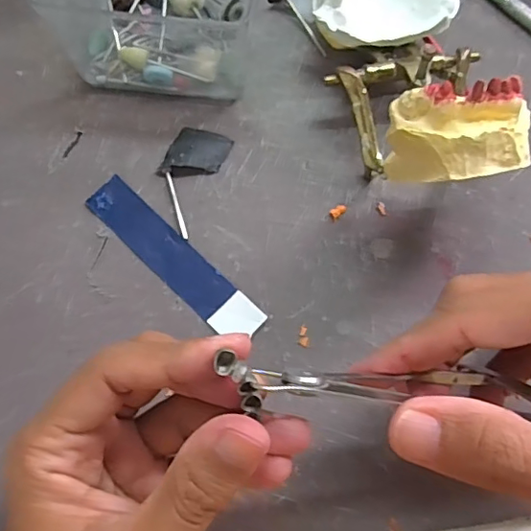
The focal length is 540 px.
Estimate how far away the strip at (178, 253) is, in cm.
25.5
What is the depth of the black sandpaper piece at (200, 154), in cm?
27.1
